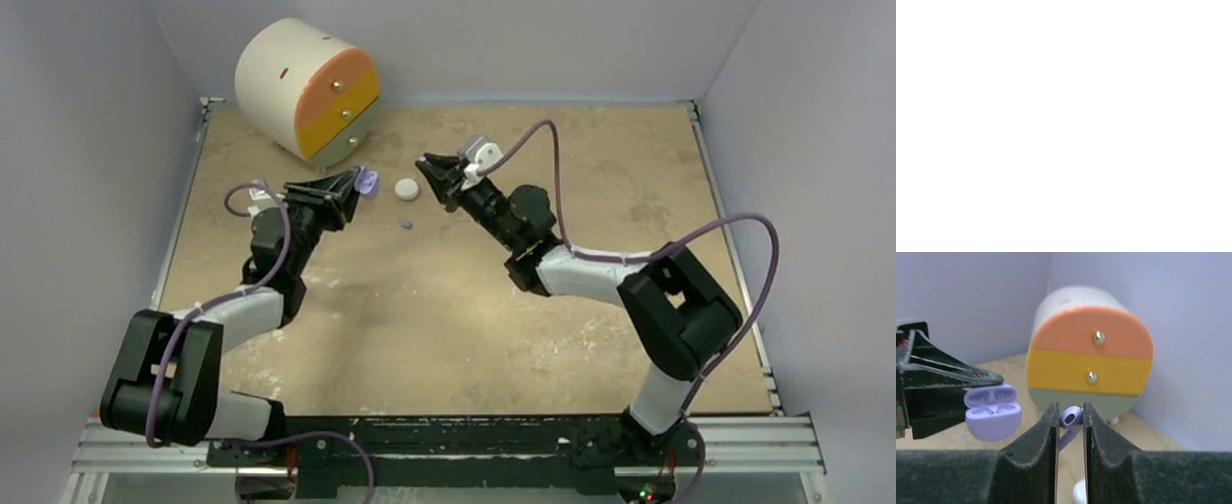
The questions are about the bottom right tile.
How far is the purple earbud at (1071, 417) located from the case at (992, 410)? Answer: About 4.2 inches
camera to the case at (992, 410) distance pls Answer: About 8.8 inches
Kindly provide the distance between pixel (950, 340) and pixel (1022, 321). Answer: About 8.5 inches
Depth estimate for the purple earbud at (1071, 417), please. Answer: About 5.7 inches
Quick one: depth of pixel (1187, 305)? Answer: About 18.1 inches
